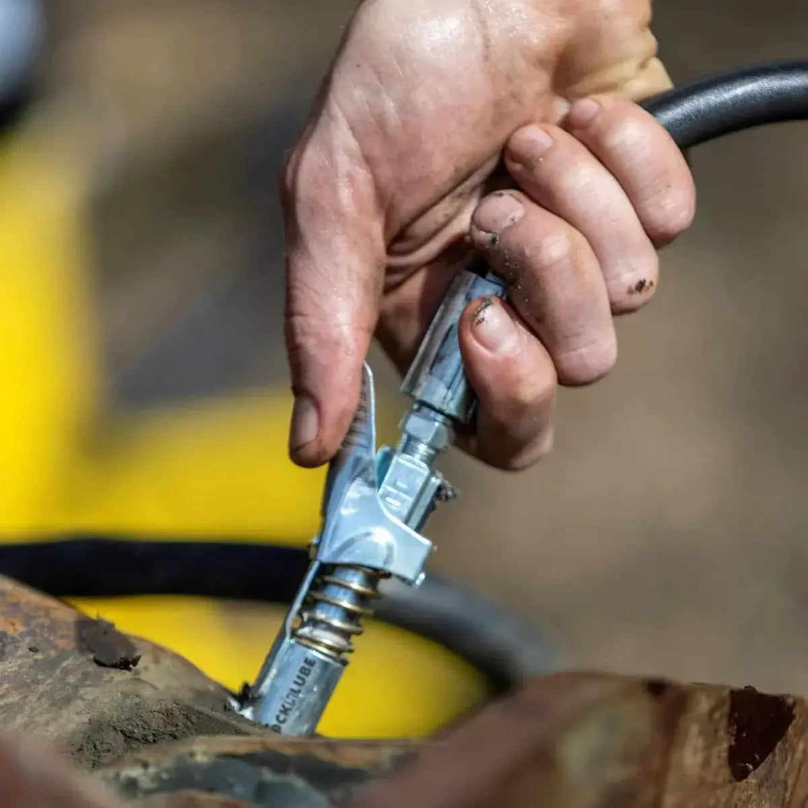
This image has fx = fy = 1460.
Estimate the distance between the camera and the metal spring at 337,609.
[A] 54.1cm [B] 38.6cm [C] 75.7cm
-> B
Who's closer to the camera, pixel 384,126 or the grease gun coupler at 370,522?
[A] the grease gun coupler at 370,522 [B] pixel 384,126
-> A
quick q: pixel 526,240 under 20cm from the cam?
[A] Yes [B] No
-> B
Measure the metal spring at 337,609 to pixel 384,126, straight line.
[A] 11.0cm [B] 16.9cm
-> B
Guess how far pixel 621,126 is from the lens.
[A] 113.6cm [B] 28.8cm [C] 45.5cm [D] 71.9cm
-> C
